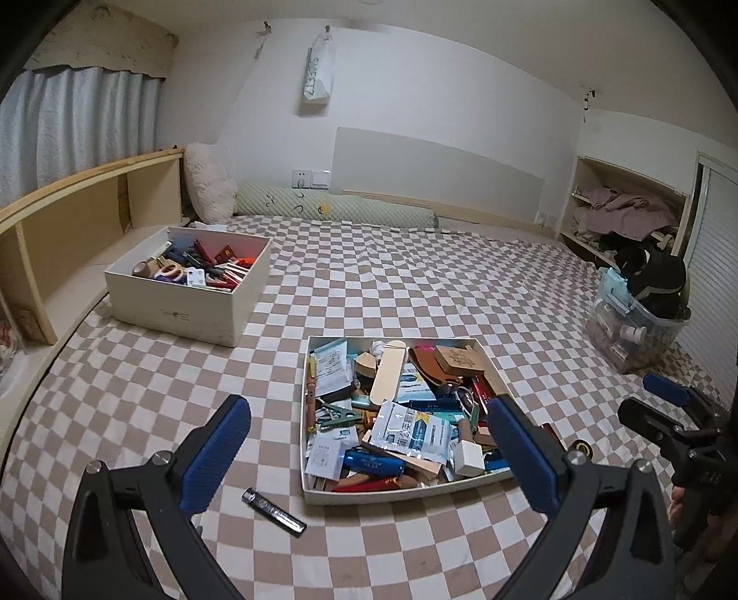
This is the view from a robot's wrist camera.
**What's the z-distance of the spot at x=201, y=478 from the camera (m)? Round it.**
Roughly 0.06 metres

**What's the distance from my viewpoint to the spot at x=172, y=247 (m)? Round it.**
Roughly 0.58 metres

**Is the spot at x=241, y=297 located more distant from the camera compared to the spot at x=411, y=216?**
Nope

